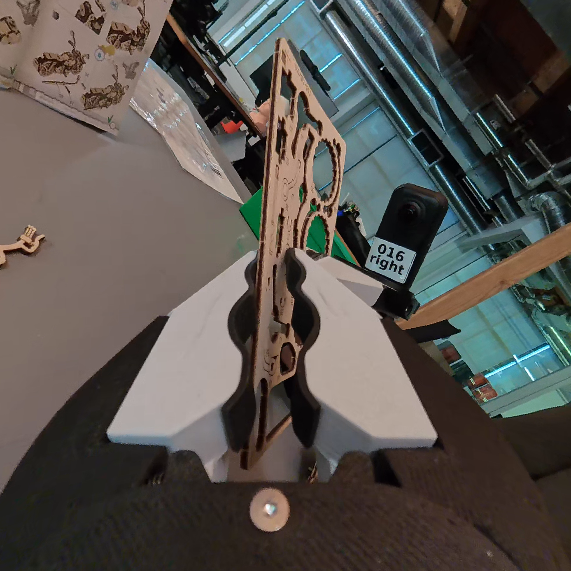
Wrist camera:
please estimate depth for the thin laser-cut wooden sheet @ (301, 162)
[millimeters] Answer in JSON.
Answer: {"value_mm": 155}
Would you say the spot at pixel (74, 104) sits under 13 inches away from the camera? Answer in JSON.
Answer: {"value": true}
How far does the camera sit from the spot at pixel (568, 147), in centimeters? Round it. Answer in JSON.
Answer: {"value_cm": 343}
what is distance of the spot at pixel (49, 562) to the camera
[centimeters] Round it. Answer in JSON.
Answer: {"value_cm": 4}
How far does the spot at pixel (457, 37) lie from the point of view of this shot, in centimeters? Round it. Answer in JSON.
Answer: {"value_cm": 391}
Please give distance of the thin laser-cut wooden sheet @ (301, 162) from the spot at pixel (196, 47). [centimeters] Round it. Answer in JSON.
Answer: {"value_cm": 251}
